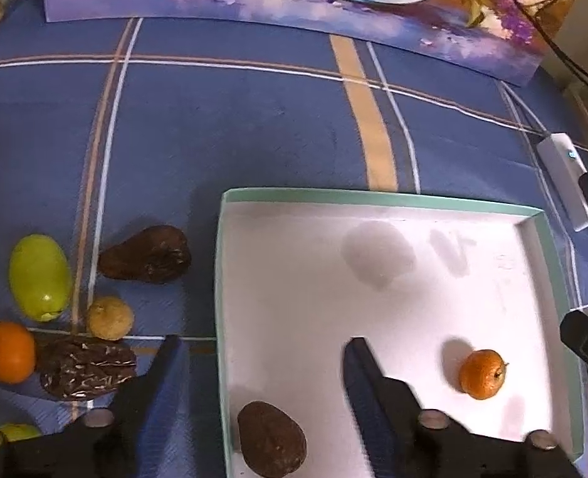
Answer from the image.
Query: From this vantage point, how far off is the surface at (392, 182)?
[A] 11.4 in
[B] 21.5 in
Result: [A] 11.4 in
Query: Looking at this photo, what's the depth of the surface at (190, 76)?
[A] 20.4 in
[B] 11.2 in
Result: [B] 11.2 in
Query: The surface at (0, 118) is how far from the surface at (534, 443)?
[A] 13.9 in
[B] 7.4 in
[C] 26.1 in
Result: [A] 13.9 in
